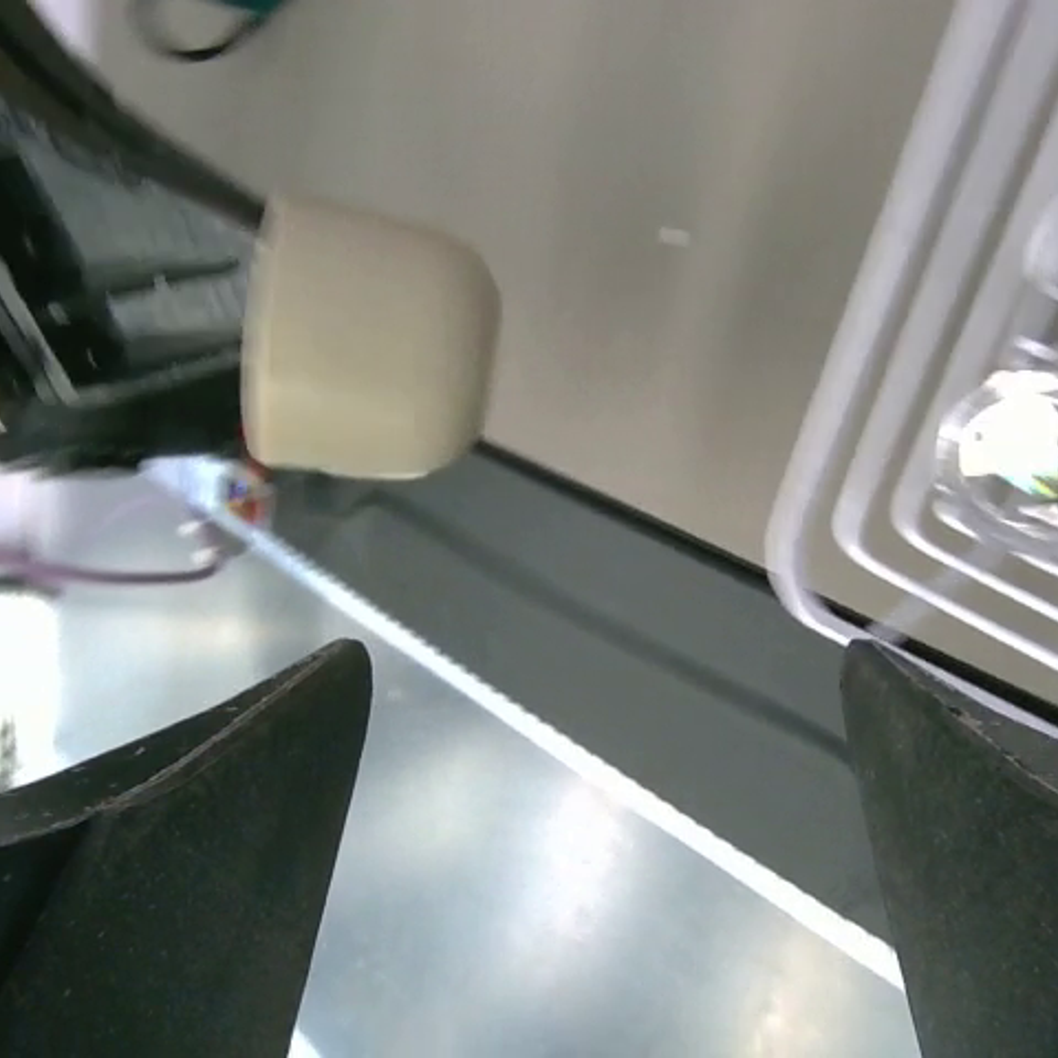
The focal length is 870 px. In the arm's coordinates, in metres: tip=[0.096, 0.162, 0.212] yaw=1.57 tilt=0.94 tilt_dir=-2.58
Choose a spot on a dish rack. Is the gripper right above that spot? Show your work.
Dish rack: pixel (1050, 104)
Spot straight below the gripper: (943, 539)
Gap right in the image ≈ 0.029 m
Gap up in the image ≈ 0.144 m
Image right, in the arm's axes = (cos(yaw), sin(yaw)) = (cos(1.57), sin(1.57)) = (0.001, 1.000)
Image up, in the arm's axes = (-sin(yaw), cos(yaw)) = (-1.000, 0.001)
Move = gap right × image right + gap up × image up = 0.029 × (0.001, 1.000) + 0.144 × (-1.000, 0.001) = (-0.144, 0.029) m
Target = tip + move = (0.096, 0.162) + (-0.144, 0.029) = (-0.048, 0.191) m
Distance to move = √((-0.144)² + 0.029²) = 0.147 m
Lined up (within 0.02 m)? 0.147 ≥ 0.02, so no
